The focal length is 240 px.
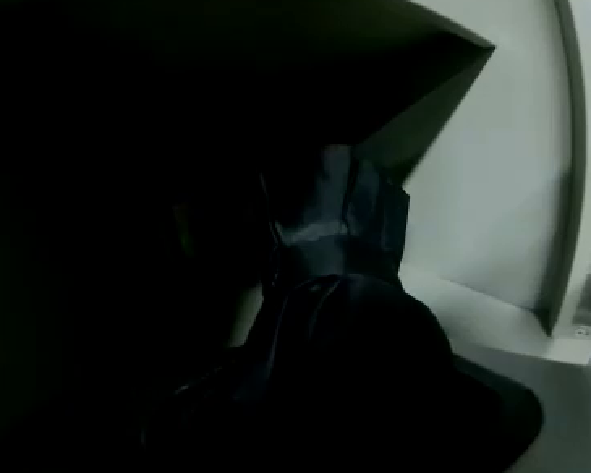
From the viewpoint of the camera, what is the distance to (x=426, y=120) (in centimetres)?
16.9

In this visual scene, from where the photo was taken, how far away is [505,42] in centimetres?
8.9

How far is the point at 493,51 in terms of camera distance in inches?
3.89

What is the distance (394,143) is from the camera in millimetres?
209

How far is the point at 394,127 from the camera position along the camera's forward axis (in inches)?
7.83

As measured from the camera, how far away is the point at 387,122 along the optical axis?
20.2 cm

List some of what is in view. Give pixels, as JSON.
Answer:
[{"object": "umbrella", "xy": [337, 217]}]

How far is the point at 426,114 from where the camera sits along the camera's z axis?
6.50 inches
